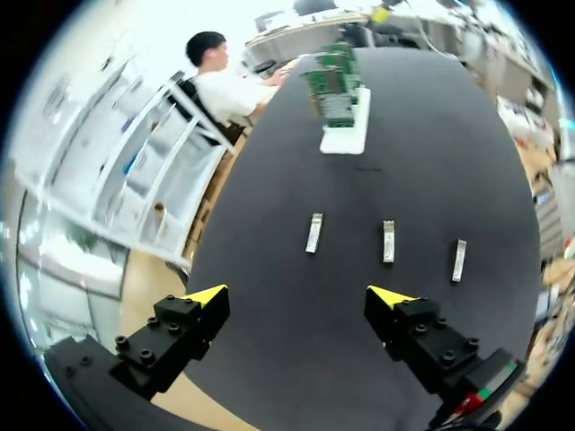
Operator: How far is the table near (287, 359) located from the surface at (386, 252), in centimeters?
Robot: approx. 20.2 cm
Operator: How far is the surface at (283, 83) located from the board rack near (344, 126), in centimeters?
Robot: approx. 42.7 cm
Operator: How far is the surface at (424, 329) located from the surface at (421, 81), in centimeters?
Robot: approx. 58.2 cm
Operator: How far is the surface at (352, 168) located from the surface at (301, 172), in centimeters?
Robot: approx. 9.3 cm
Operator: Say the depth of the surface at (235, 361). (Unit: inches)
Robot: approx. 9.3 in
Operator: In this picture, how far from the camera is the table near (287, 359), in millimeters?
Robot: approx. 214 mm
